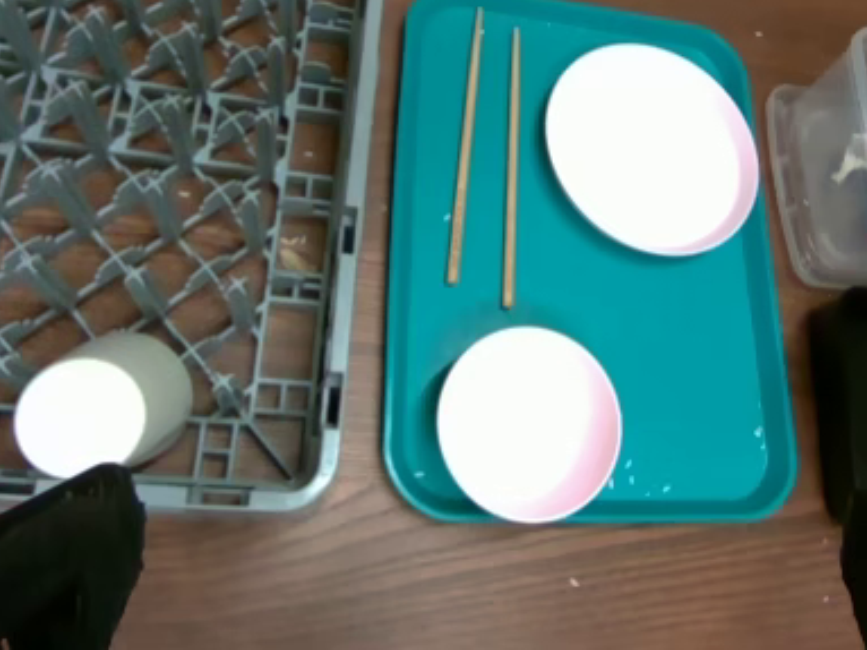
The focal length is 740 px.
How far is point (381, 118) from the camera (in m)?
0.555
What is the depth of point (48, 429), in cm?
33.5
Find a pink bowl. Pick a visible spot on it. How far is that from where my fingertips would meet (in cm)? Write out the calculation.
Where the fingertips would meet: at (488, 504), depth ≈ 9.5 cm
Pink bowl: at (530, 424), depth ≈ 48.0 cm
Ahead = object depth - fingertip depth = 48.0 - 9.5 = 38.5 cm
Right of the fingertips ≈ 2.4 cm
Down from the fingertips ≈ 8.4 cm
Total distance = sqrt(ahead^2 + right^2 + down^2) = sqrt(38.5^2 + 2.4^2 + 8.4^2) = 39.5 cm
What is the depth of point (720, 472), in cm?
53.0
